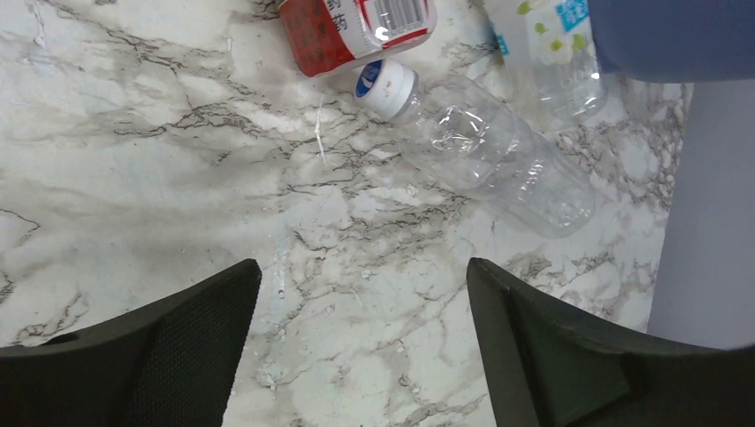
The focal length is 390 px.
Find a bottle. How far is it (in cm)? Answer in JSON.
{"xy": [541, 27], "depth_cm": 25.6}
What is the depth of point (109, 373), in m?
0.064
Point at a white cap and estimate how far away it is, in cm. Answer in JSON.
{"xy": [386, 80], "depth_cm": 20.3}
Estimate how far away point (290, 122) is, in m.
0.221
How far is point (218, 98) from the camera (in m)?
0.198
